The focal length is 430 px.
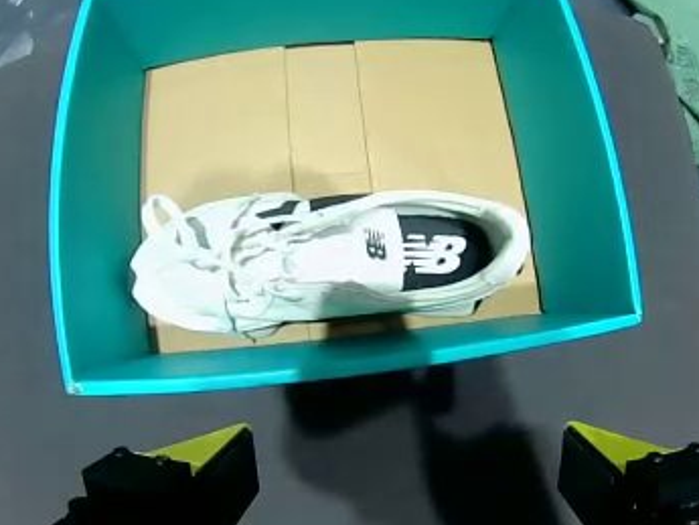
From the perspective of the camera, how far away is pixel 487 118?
38.2 cm

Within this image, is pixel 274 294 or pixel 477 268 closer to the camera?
pixel 274 294

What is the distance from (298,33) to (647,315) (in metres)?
0.46

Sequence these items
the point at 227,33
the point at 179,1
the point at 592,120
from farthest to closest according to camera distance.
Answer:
1. the point at 227,33
2. the point at 179,1
3. the point at 592,120

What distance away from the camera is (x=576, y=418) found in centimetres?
36.3

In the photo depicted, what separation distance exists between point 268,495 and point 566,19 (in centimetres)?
46.6

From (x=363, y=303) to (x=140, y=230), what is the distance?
223 millimetres

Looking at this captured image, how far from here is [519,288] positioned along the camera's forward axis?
364mm

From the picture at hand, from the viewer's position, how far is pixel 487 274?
25.7 cm

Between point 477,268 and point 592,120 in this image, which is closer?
point 592,120

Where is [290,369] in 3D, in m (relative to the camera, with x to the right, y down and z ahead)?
(-0.031, 0.055, 0.218)

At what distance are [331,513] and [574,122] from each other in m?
0.39

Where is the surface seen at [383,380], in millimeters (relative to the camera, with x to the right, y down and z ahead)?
(28, 100, 358)

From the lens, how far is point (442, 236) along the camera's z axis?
0.32 meters

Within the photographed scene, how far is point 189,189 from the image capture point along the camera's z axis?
361 millimetres

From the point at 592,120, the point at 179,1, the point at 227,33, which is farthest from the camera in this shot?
the point at 227,33

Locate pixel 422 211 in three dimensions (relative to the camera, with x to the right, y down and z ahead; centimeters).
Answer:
(5.3, -3.8, 31.2)

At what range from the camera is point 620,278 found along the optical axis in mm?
244

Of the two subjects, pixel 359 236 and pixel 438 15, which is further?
pixel 438 15

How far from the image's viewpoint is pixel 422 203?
0.28 m

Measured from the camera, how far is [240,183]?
364mm

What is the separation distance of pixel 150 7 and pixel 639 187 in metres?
0.52

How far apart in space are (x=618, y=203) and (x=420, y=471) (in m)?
0.28
